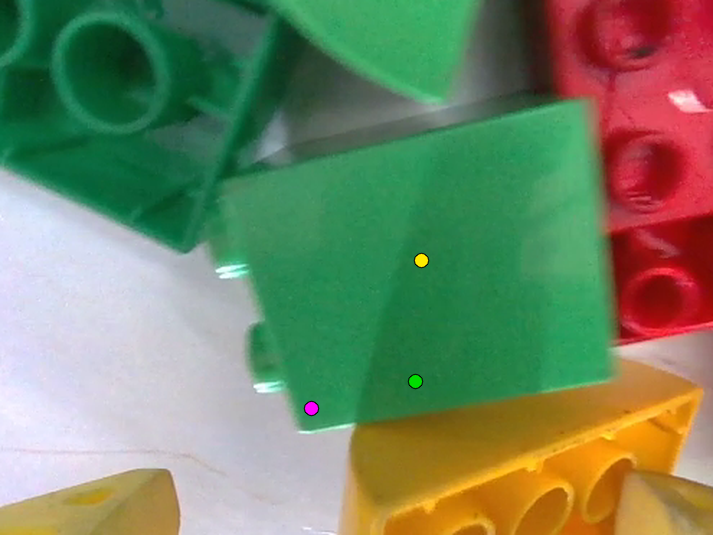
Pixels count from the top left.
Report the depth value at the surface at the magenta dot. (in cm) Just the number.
6.8

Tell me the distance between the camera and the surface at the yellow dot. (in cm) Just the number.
6.1

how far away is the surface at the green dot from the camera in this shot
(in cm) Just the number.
6.6

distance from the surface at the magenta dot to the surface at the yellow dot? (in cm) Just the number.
2.3

